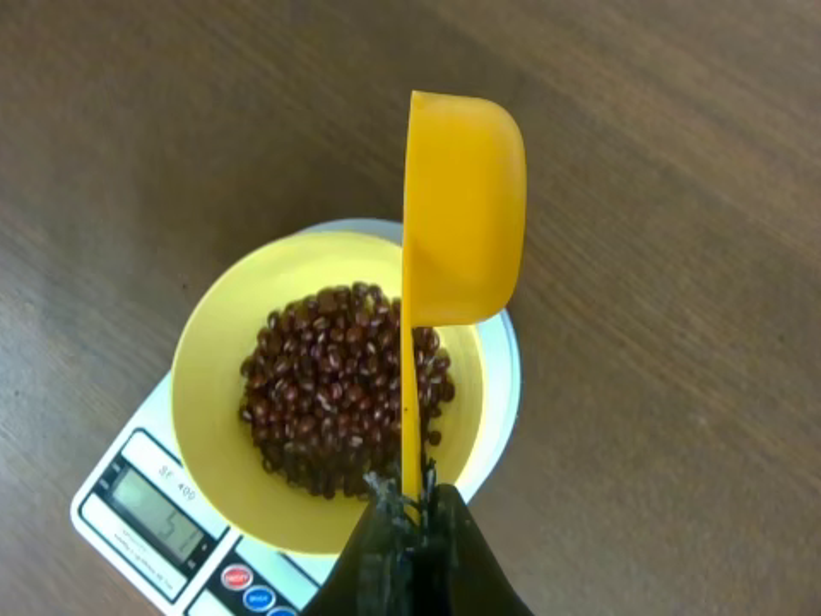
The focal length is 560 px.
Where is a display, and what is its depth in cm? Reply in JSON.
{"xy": [141, 498], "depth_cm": 26.9}
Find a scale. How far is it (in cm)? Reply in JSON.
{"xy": [204, 572], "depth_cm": 26.1}
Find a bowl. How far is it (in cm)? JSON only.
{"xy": [300, 522], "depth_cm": 21.5}
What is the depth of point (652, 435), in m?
0.28
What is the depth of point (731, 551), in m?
0.26
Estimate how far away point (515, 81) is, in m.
0.31
